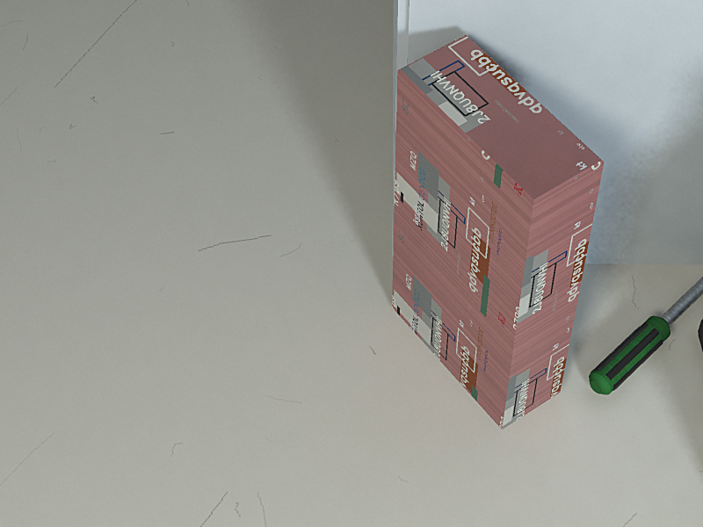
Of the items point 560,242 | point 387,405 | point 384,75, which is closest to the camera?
point 560,242

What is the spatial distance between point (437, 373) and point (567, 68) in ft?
0.558

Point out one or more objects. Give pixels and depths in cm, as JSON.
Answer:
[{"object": "screwdriver", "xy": [640, 345], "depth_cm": 74.4}]

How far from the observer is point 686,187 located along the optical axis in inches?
29.25

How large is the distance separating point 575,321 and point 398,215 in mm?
122

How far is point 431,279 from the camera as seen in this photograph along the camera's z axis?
2.347 ft

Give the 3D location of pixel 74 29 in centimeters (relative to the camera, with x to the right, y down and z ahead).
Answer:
(-16.7, -14.1, 90.4)

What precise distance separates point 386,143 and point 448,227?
7.23 inches

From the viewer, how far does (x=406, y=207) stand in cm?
70.0

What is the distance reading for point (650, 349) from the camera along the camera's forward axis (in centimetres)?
74.8

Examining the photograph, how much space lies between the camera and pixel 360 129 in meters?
0.853

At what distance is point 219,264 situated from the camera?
0.795m

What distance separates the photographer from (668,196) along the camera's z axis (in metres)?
0.749

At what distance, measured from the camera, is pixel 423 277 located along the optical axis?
0.723m

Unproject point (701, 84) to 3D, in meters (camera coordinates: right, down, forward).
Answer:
(0.160, -0.082, 0.685)

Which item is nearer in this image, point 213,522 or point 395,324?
point 213,522

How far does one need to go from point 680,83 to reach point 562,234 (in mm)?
109

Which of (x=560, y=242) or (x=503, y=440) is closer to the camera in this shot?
(x=560, y=242)
